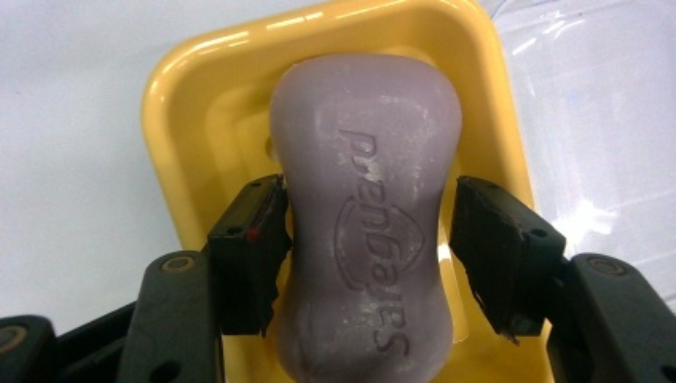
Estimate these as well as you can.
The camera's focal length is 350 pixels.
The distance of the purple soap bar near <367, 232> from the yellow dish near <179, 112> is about fifty-three millimetres.
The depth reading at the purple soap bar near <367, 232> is seventy-eight millimetres.
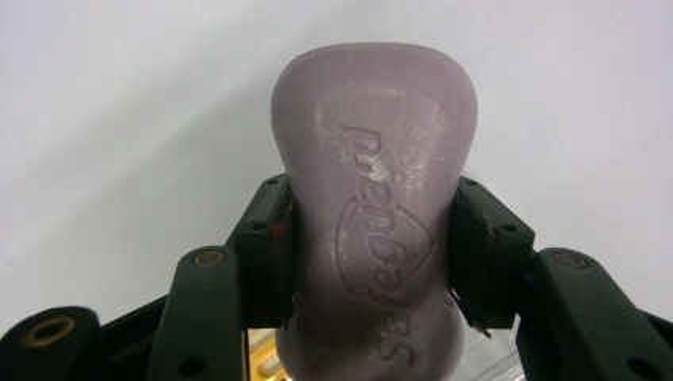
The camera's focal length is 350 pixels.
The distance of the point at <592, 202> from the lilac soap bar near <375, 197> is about one hundred seventy-eight millimetres.
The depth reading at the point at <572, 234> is one hundred ninety-six millimetres.
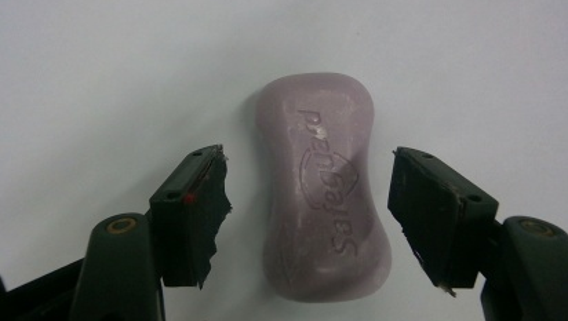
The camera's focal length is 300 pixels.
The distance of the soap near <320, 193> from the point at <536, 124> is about one hundred twenty-four millimetres.
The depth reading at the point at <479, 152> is one hundred forty-eight millimetres.
